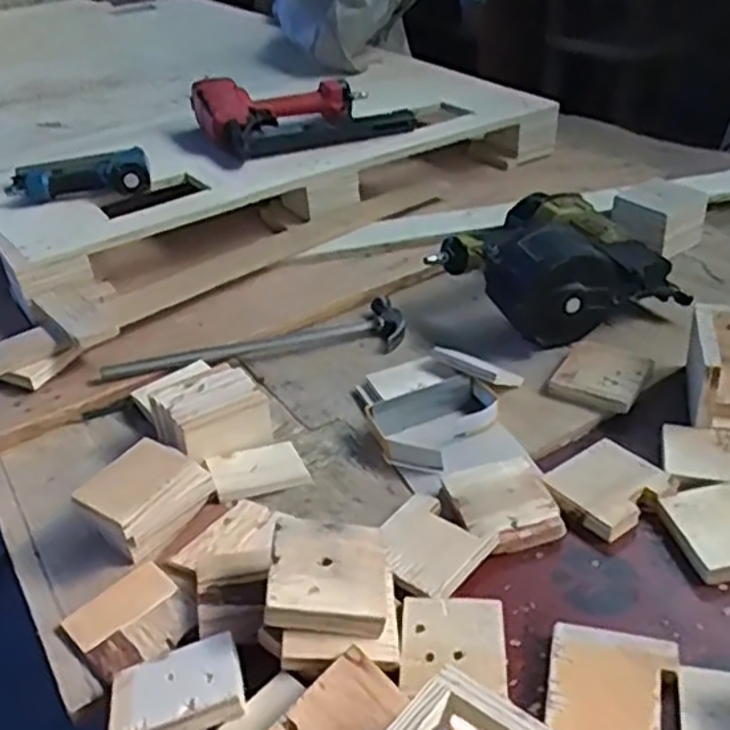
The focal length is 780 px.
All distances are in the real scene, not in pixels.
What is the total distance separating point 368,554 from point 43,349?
1.591ft

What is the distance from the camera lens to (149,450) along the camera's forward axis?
71.4 cm

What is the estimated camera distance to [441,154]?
1.32 metres

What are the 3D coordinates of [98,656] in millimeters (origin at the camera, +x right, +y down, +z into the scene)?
(-208, 227, 609)

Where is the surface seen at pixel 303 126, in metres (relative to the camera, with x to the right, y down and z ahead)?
(-0.097, -0.374, 1.224)

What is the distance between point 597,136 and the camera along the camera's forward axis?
1.37 metres

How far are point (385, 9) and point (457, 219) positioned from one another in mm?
654

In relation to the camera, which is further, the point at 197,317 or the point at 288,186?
the point at 288,186

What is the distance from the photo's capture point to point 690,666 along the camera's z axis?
1.809 ft

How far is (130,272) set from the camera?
104.4 centimetres

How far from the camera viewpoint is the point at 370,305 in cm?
99.1

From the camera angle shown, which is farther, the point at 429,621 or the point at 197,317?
the point at 197,317

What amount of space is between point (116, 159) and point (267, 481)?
57.8 centimetres

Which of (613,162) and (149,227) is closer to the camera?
(149,227)

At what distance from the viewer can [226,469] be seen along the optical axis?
753 mm

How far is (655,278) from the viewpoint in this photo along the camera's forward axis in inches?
36.08

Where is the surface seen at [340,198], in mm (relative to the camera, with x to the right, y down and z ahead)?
(-36, -245, 1148)

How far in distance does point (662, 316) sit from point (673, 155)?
0.49m

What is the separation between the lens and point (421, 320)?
0.98 meters

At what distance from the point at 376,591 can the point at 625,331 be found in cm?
49.1

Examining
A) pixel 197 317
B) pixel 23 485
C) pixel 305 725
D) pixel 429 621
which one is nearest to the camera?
pixel 305 725

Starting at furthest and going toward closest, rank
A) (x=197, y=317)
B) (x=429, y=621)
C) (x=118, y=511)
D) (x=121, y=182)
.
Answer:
1. (x=121, y=182)
2. (x=197, y=317)
3. (x=118, y=511)
4. (x=429, y=621)

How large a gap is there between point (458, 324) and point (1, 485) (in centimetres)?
54.9
